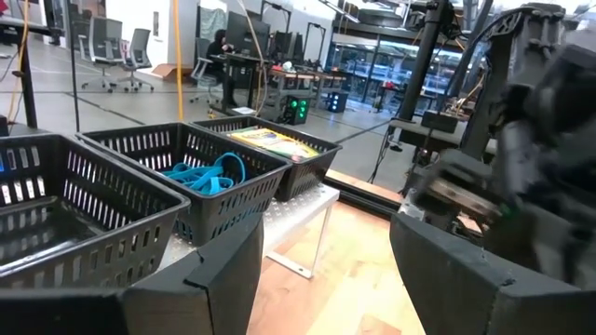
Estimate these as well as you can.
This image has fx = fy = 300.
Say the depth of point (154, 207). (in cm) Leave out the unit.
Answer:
19.3
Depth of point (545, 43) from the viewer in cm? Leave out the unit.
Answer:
36.2
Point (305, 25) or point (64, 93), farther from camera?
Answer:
point (305, 25)
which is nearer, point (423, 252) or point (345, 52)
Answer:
point (423, 252)
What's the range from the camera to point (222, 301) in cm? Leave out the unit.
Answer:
6.7
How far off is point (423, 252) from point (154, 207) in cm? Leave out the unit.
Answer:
16.8
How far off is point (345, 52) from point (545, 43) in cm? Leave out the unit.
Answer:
544.9
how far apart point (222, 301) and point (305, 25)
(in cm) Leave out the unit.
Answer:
573.0
